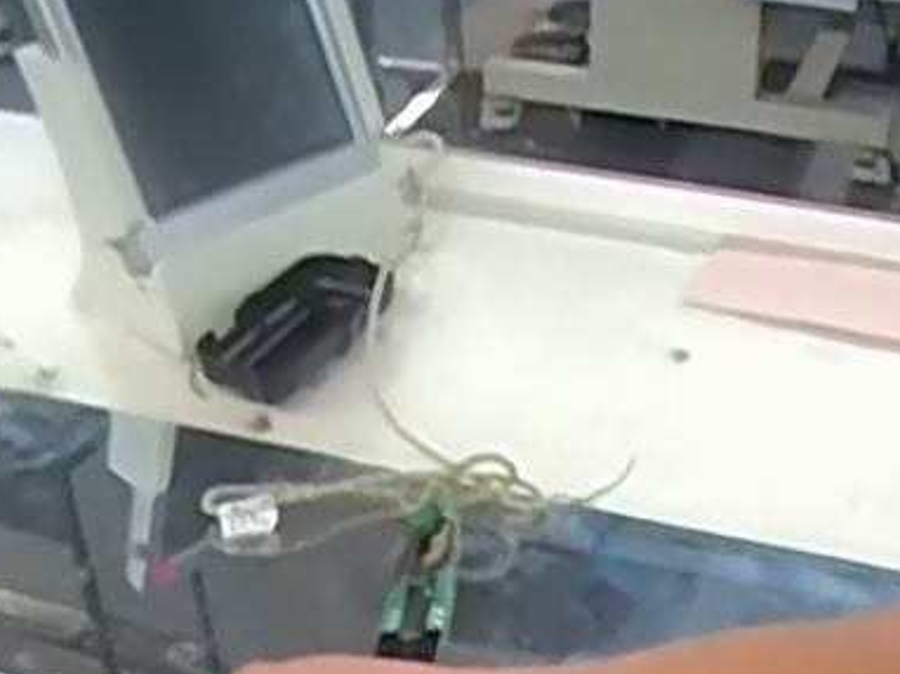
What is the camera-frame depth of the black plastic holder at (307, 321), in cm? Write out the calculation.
Edge pixels: (221, 389), (365, 260)
Physical size across the line of sight ≈ 9.3 cm
Size in pixels = √((365 - 221)² + (389 - 260)²) = 193 px
Focal length ≈ 1430 px
Depth = focal length × physical size / size in pixels = 1430 × 9.3 / 193 = 68.9 cm
